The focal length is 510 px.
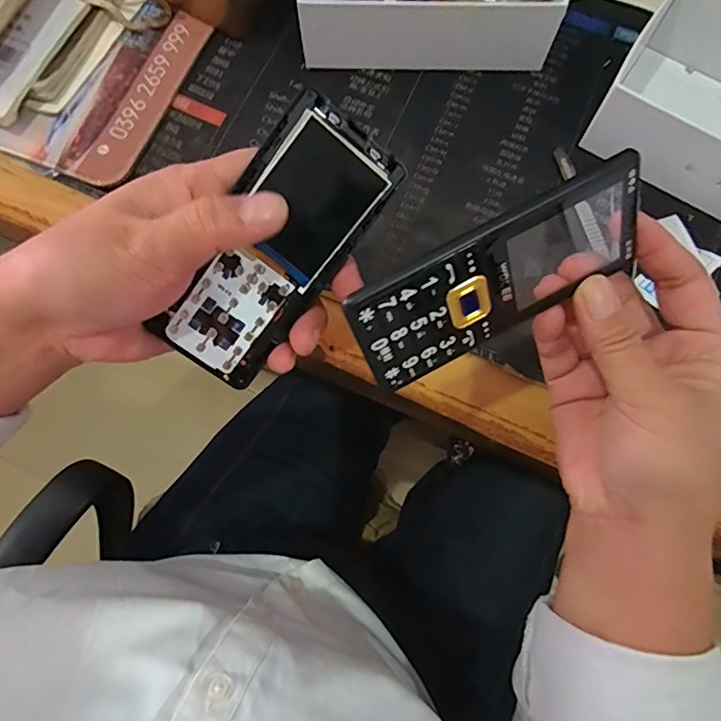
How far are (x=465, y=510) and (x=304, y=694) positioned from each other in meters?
0.346

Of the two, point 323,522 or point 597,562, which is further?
point 323,522

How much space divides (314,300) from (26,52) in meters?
0.296

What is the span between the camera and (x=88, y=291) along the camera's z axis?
0.650ft

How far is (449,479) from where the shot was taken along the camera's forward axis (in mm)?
606

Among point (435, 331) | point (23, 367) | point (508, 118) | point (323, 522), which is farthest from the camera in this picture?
point (323, 522)

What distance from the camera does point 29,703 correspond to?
197 mm

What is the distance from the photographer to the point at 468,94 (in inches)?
14.13

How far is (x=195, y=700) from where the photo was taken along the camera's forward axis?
20.7 cm

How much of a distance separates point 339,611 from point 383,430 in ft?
0.918

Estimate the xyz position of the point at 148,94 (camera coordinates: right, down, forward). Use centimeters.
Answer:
(-14.7, -18.5, 35.7)

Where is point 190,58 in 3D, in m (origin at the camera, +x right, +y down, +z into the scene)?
(-0.121, -0.215, 0.365)

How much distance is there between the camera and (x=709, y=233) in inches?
12.83

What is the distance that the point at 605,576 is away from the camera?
23.5 cm

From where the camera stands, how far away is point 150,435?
3.348ft

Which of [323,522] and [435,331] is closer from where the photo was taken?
[435,331]

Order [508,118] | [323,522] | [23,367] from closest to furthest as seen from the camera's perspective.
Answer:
[23,367] < [508,118] < [323,522]

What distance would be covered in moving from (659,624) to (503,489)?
0.315 metres

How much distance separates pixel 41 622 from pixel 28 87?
328 mm

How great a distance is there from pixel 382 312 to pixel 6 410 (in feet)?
0.660

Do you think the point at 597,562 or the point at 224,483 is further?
the point at 224,483

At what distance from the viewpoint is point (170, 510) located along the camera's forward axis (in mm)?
524

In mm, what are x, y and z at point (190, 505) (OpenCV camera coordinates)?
(-172, 146, 519)
